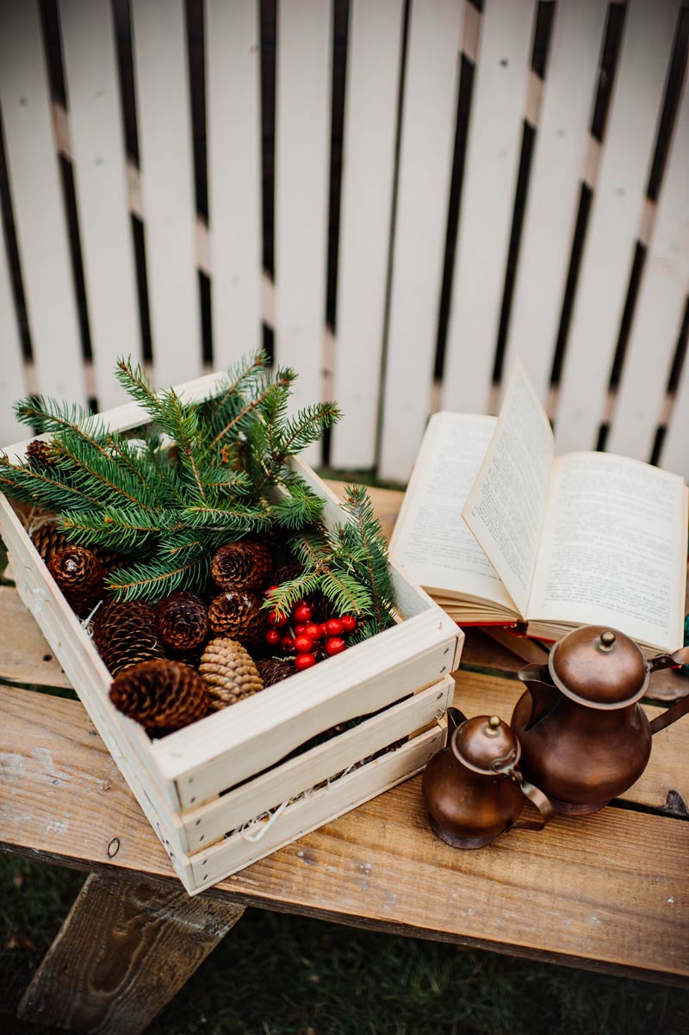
What's the depth to the teapot lid located at (x=599, y=667)?
A) 843 millimetres
B) 387 millimetres
C) 1245 millimetres
D) 571 millimetres
Answer: A)
Could you check which is nearer to the camera, the pine cone located at (x=160, y=695) or the open book?
A) the open book
B) the pine cone
Answer: B)
Does the teapot lid located at (x=599, y=667) measure wider than 40 millimetres across?
A) No
B) Yes
Answer: B)
Please estimate how far the book page located at (x=514, y=488) lies from the copper teapot located at (x=478, y=783).
A) 181 millimetres
B) 445 millimetres
C) 284 millimetres
D) 116 millimetres
Answer: C)
Before I do anything, I need to know how wide the copper teapot located at (x=478, y=783) is.
A) 164 millimetres
B) 97 millimetres
C) 57 millimetres
D) 34 millimetres
Answer: B)
How long does the open book measure from end to end?
A) 571 millimetres
B) 267 millimetres
C) 2617 millimetres
D) 1223 millimetres
Answer: B)
Give me a length estimate for the book page located at (x=514, y=488).
A) 478 millimetres
B) 1039 millimetres
C) 220 millimetres
Answer: C)
